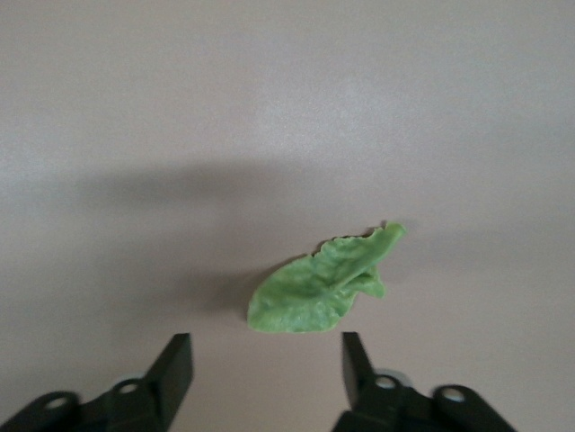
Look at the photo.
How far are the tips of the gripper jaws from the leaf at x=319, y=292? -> Around 12.6 centimetres.
